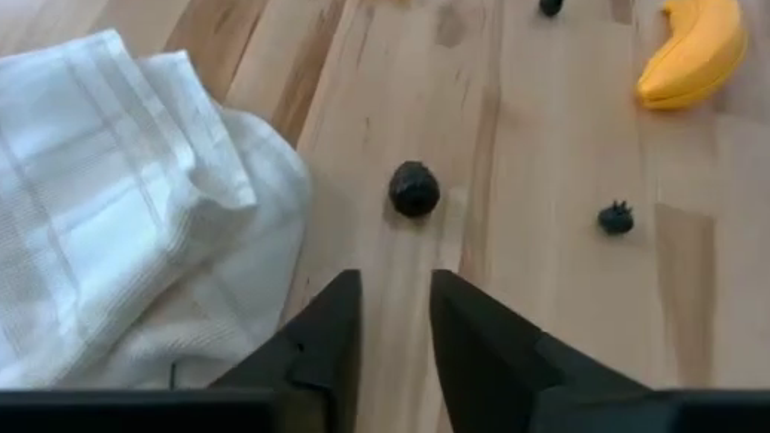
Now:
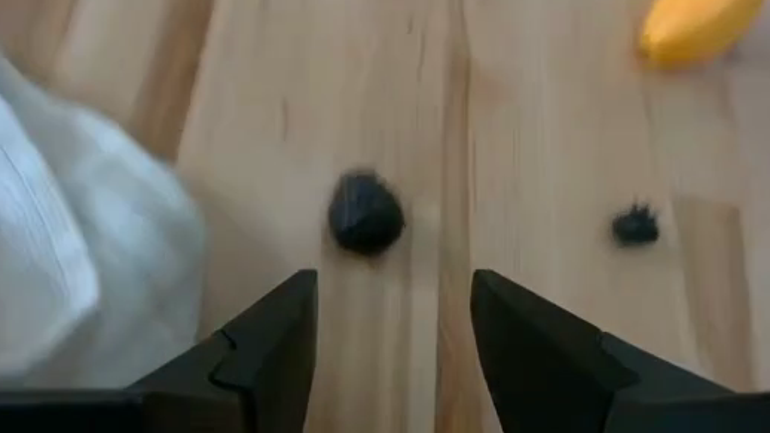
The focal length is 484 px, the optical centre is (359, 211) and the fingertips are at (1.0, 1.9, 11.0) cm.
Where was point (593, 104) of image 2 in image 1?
[594, 134]
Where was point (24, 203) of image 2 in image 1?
[218, 156]
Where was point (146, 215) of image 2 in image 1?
[280, 170]
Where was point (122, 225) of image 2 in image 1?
[267, 173]
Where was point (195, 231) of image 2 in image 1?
[306, 187]
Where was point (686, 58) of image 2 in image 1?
[674, 105]
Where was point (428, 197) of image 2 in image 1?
[460, 185]
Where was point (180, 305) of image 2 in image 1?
[292, 228]
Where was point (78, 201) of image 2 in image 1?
[244, 158]
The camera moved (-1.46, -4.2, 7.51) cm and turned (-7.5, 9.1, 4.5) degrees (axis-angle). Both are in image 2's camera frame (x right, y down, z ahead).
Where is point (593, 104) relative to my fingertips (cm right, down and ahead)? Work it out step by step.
Same point in image 1: (594, 134)
Lens distortion: small
Without the rotation = (594, 134) rotated by (7.5, -9.1, -4.5) degrees = (502, 59)
Disparity in x = 502 - 593 = -91 px
Pixels from centre = 502 - 359 = 143 px
Depth = (focal length · move right - pixels from centre · move ahead) / disparity = (484 · (-1.46) - 143 · 7.51) / (-91) = (-706.64 - 1073.93) / (-91) = -1780.57 / (-91) = 19.6 cm
Right of the camera = (x - centre x) · depth / focal length = (593 - 359) · 19.6 / 484 = 9.5 cm
Down from the camera = (y - centre y) · depth / focal length = (104 - 211) · 19.6 / 484 = -4.3 cm
From the fingertips = (right, down, depth) - fingertips = (9.5, -4.3, 19.6) - (1.0, 1.9, 11.0) = (8.5, -6.2, 8.6) cm
Would the fingertips close on that exact spot? no
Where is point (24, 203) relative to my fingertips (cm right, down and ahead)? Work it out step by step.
Same point in image 1: (218, 156)
Lens distortion: small
Without the rotation = (218, 156) rotated by (7.5, -9.1, -4.5) degrees = (118, 100)
Disparity in y = 100 - 203 = -103 px
Pixels from centre = 100 - 211 = -111 px
Depth = (focal length · move down - pixels from centre · move ahead) / disparity = (484 · (-4.2) - (-111) · 7.51) / (-103) = (-2032.8 - (-833.61)) / (-103) = -1199.19 / (-103) = 11.6 cm
Right of the camera = (x - centre x) · depth / focal length = (24 - 359) · 11.6 / 484 = -8.0 cm
Down from the camera = (y - centre y) · depth / focal length = (203 - 211) · 11.6 / 484 = -0.2 cm
From the fingertips = (right, down, depth) - fingertips = (-8.0, -0.2, 11.6) - (1.0, 1.9, 11.0) = (-9.0, -2.1, 0.6) cm
Would the fingertips close on that exact spot? no
